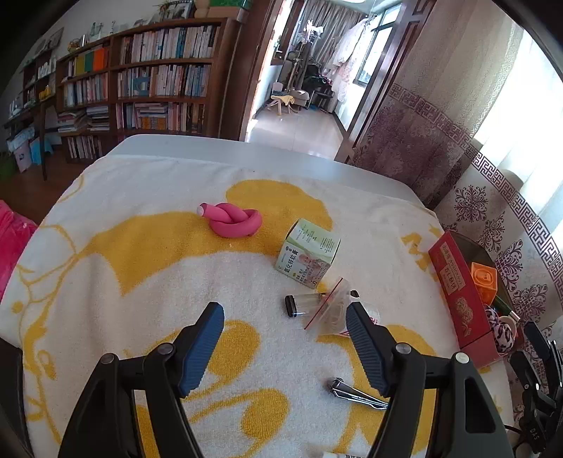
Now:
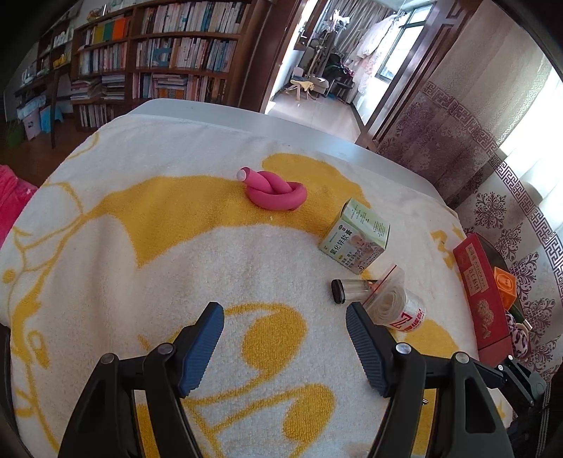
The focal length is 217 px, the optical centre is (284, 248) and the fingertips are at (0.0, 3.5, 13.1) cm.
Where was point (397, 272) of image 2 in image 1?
[344, 285]
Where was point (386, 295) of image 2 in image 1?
[335, 307]
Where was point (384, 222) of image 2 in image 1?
[333, 237]
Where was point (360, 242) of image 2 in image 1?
[307, 260]
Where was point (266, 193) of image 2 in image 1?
[225, 223]
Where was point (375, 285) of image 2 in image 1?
[325, 298]
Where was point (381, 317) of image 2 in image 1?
[332, 327]
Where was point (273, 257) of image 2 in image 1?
[231, 280]
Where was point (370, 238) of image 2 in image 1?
[315, 256]
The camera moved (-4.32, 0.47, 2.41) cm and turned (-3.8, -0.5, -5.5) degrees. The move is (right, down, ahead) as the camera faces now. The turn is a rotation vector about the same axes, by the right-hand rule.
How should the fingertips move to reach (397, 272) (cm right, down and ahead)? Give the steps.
Same point in image 1: (344, 285)
Lens distortion: too large to triangulate
Estimated depth ≈ 16.3 cm
Right of the camera ≈ 9.4 cm
Down from the camera ≈ 2.1 cm
From the fingertips = (right, down, depth) - fingertips = (9.4, 2.1, 16.3) - (0.0, 3.5, 13.1) = (9.4, -1.4, 3.2) cm
Is that point where the fingertips would close? no
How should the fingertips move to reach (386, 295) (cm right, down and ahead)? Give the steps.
Same point in image 1: (335, 307)
Lens distortion: too large to triangulate
Estimated depth ≈ 16.1 cm
Right of the camera ≈ 8.4 cm
Down from the camera ≈ 3.9 cm
From the fingertips = (right, down, depth) - fingertips = (8.4, 3.9, 16.1) - (0.0, 3.5, 13.1) = (8.4, 0.4, 3.0) cm
Is that point where the fingertips would close? no
